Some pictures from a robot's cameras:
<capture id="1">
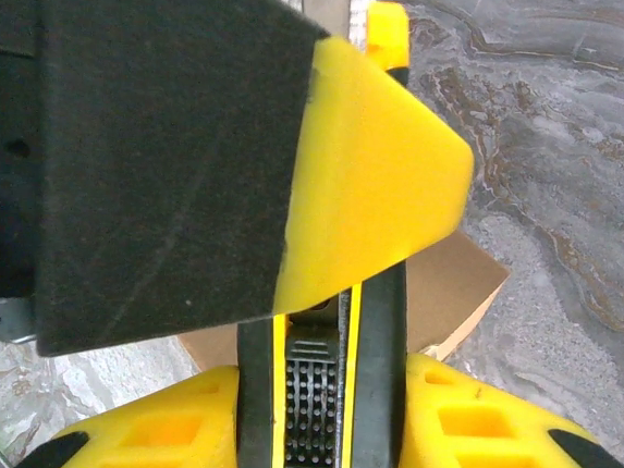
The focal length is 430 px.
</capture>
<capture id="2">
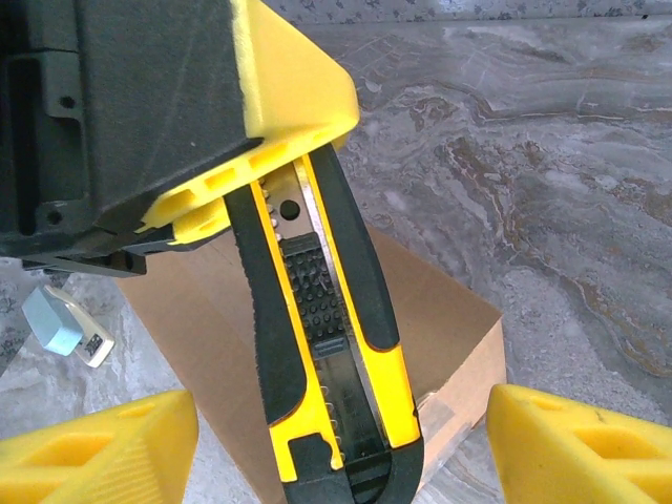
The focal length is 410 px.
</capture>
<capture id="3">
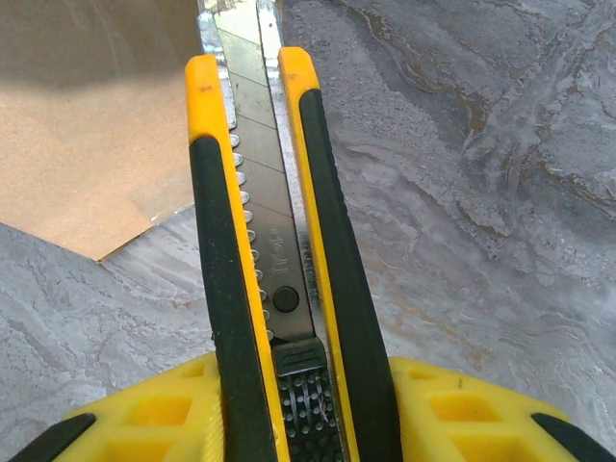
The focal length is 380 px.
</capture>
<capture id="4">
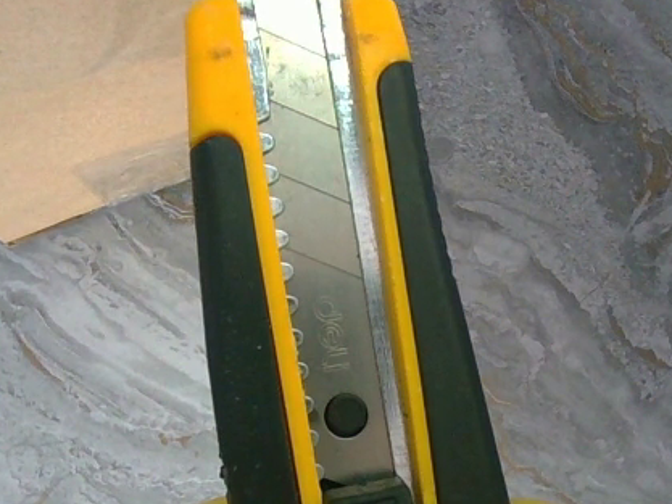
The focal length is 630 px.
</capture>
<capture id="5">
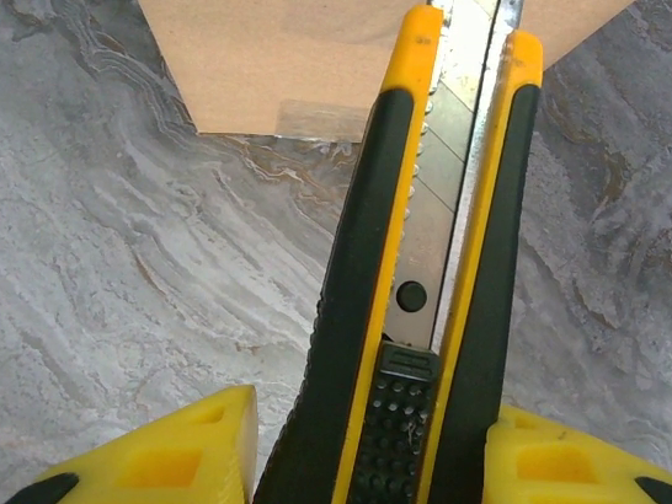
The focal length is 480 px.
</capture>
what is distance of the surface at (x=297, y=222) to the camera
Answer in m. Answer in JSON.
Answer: {"value_m": 0.249}
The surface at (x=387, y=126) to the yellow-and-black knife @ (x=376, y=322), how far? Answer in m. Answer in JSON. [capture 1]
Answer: {"value_m": 0.039}
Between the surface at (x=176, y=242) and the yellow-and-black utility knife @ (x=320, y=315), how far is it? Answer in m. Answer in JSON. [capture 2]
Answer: {"value_m": 0.052}
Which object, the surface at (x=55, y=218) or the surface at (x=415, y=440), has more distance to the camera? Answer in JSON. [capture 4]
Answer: {"value": "surface at (x=55, y=218)"}
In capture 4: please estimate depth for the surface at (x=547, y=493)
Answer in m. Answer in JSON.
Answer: {"value_m": 0.252}
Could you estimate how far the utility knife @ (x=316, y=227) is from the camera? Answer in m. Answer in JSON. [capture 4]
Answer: {"value_m": 0.084}
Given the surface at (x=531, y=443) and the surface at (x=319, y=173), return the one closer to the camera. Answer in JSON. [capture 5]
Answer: {"value": "surface at (x=531, y=443)"}
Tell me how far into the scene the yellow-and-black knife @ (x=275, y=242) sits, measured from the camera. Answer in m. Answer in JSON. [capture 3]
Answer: {"value_m": 0.084}
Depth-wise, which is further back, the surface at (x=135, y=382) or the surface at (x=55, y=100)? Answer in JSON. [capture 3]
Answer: {"value": "surface at (x=135, y=382)"}
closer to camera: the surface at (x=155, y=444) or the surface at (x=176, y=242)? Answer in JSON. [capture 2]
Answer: {"value": "surface at (x=155, y=444)"}
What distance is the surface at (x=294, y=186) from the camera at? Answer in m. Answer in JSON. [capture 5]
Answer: {"value_m": 0.250}
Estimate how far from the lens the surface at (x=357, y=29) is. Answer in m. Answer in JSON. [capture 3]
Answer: {"value_m": 0.280}
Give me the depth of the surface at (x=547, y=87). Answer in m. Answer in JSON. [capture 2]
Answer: {"value_m": 0.414}
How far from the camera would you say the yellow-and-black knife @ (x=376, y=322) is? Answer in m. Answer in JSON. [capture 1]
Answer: {"value_m": 0.079}
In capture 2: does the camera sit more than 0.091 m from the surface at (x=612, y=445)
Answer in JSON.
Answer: {"value": false}
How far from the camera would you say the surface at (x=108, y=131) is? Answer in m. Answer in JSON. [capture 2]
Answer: {"value_m": 0.082}
